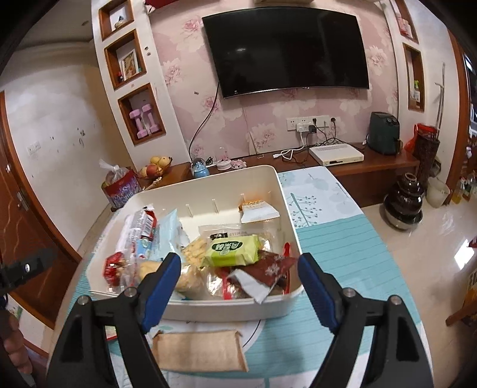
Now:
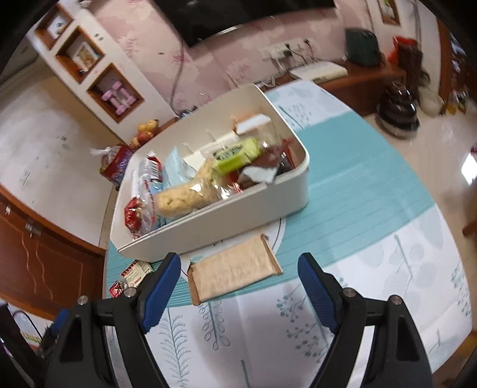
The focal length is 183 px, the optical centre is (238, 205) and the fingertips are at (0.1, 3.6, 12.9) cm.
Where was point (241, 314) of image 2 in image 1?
out of view
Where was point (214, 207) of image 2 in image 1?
[195, 303]
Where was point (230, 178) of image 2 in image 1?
[220, 269]
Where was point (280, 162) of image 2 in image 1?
[275, 279]
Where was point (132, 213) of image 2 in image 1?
[112, 269]
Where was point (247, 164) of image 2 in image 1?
[242, 266]
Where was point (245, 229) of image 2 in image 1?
[222, 320]
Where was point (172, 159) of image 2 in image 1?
[169, 221]
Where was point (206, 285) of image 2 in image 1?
[169, 358]
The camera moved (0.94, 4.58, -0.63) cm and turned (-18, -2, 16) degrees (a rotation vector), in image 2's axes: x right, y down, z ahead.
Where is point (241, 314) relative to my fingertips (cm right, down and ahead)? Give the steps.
Same point in image 1: out of view, so can't triangulate
Estimated depth ≈ 19.6 cm
Right of the camera ≈ 0.4 cm
Down from the camera ≈ 13.3 cm
From the fingertips = (right, down, depth) - fingertips = (0.4, 13.3, 19.6) - (0.1, 3.6, 12.9) = (0.3, 9.7, 6.7) cm
Would closing now pinch that exact spot? no
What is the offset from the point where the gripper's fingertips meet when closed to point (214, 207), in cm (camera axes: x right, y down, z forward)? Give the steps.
Same point in image 1: (195, 303)
Lens distortion: too large to triangulate
Estimated depth ≈ 17.7 cm
Right of the camera = (x - centre x) · depth / focal length = (214 - 238) · 17.7 / 183 = -2.3 cm
Down from the camera = (y - centre y) · depth / focal length = (207 - 205) · 17.7 / 183 = 0.2 cm
From the fingertips = (right, down, depth) - fingertips = (-2.3, 0.2, 17.7) - (0.1, 3.6, 12.9) = (-2.4, -3.4, 4.8) cm
Would closing now pinch that exact spot? no
